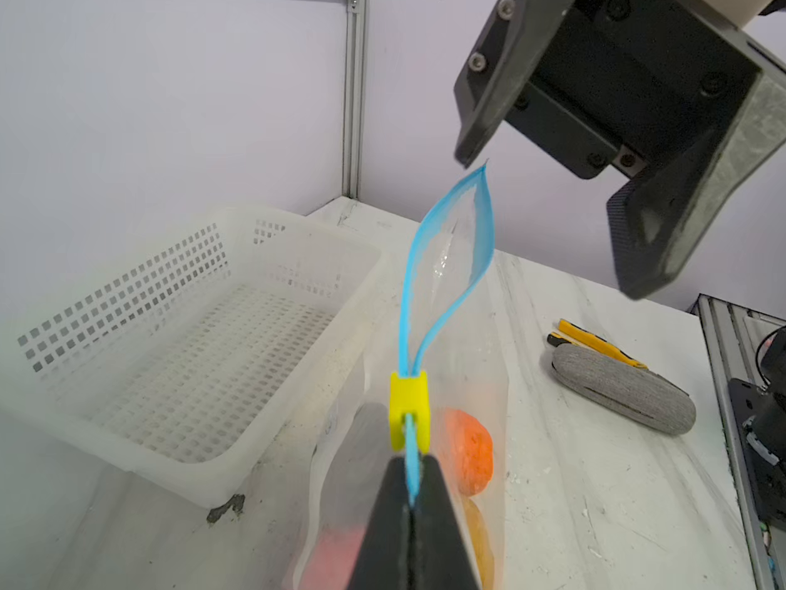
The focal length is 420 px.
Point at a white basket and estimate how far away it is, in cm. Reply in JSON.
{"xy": [161, 366], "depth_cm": 48.4}
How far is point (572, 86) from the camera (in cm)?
17.1
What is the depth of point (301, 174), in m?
0.81
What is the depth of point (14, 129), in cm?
40.2
